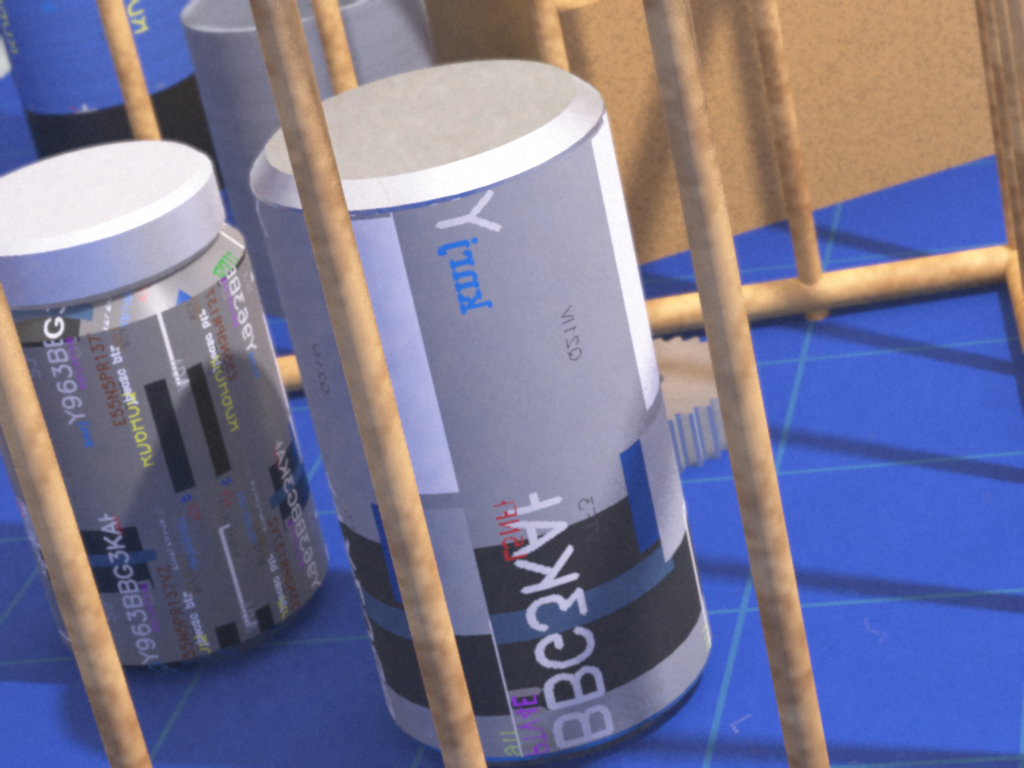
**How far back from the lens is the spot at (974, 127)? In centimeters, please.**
72.7 cm

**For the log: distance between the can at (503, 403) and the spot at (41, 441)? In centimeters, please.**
10.4 cm

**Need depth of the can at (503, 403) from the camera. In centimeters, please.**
46.2 cm

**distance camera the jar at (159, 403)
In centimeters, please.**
52.9 cm

